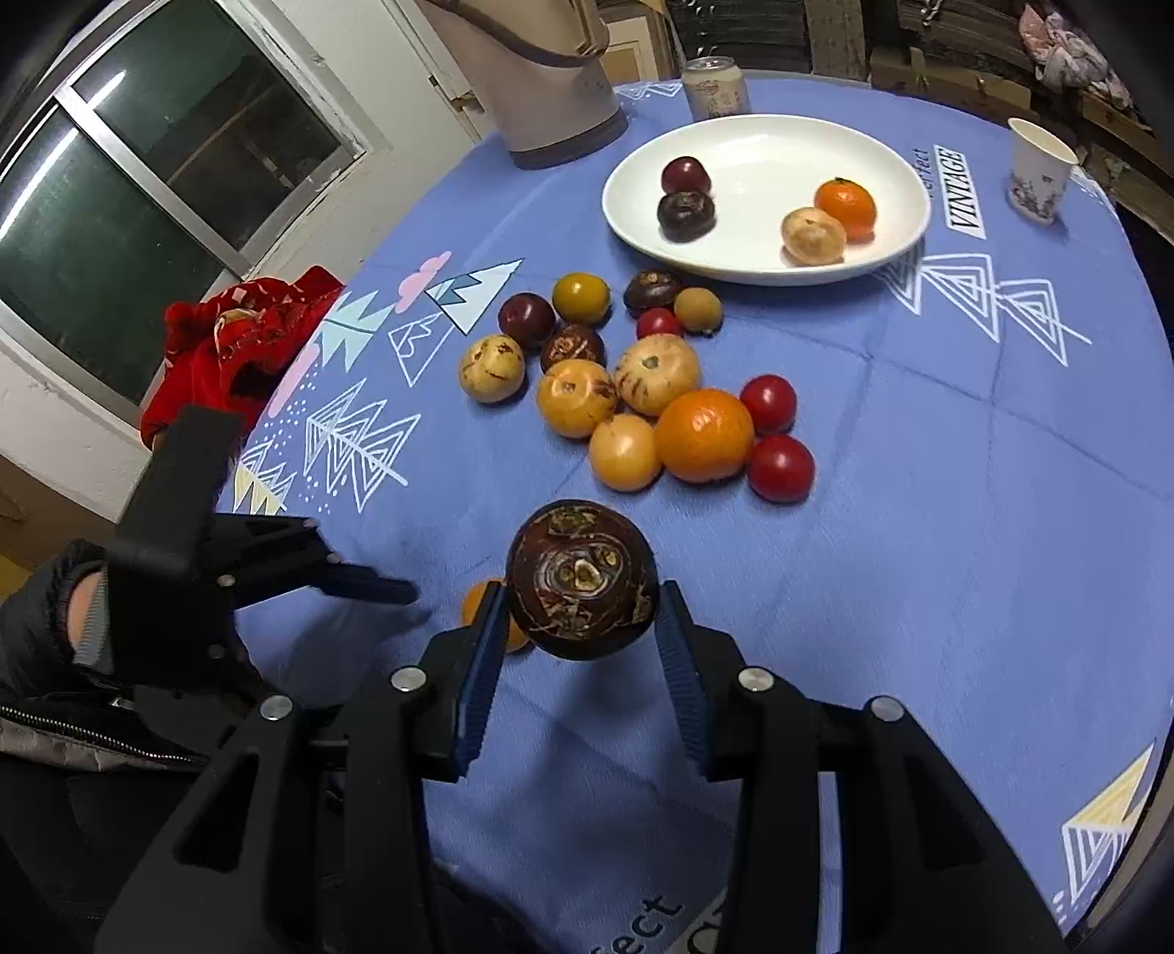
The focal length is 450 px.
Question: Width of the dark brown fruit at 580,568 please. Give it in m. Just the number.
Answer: 0.039

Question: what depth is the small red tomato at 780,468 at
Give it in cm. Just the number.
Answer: 18.7

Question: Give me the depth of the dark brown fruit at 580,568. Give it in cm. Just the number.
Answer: 10.7

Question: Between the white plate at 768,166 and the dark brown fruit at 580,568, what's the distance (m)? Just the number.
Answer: 0.390

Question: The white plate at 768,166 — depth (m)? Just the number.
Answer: 0.298

